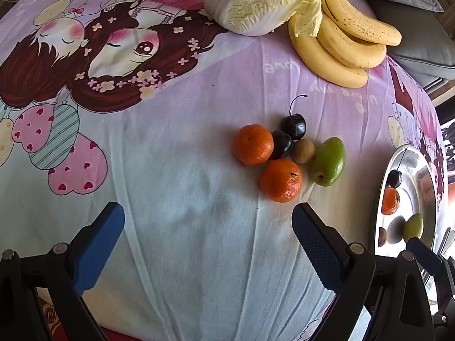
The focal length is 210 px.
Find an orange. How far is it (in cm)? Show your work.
Position in the image: (280, 180)
Opposite edges: (266, 196), (297, 165)
Apparent size = sqrt((297 - 266)^2 + (196 - 165)^2) = 44 px
Real size ≈ 3.9 cm
Distance from the camera = focal length * real size / apparent size = 210 * 3.9 / 44 = 18.6 cm
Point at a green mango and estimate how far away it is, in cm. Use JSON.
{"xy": [328, 161], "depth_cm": 18.5}
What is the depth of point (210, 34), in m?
0.242
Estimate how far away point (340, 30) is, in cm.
20.3
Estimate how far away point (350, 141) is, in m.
0.225
